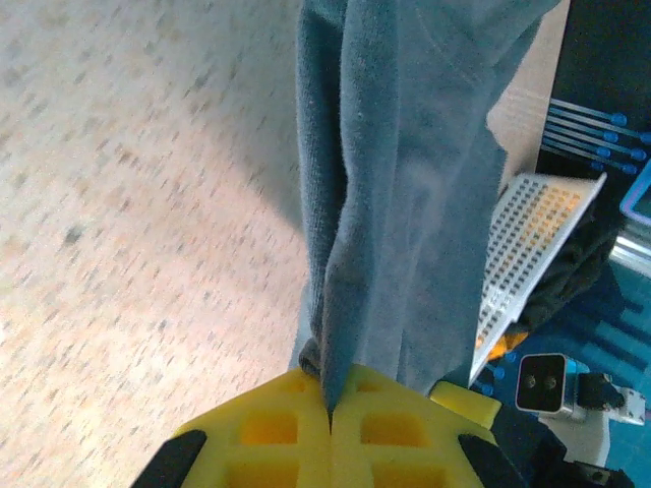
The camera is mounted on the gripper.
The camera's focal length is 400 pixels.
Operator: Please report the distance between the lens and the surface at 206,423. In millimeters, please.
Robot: 65 millimeters
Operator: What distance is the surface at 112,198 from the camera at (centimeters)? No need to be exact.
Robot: 14 centimeters
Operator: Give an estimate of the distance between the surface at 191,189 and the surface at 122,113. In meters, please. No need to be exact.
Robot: 0.04 meters
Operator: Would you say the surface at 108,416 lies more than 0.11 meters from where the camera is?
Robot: yes
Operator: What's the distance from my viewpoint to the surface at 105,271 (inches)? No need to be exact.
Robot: 6 inches
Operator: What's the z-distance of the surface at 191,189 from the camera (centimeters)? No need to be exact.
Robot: 17 centimeters
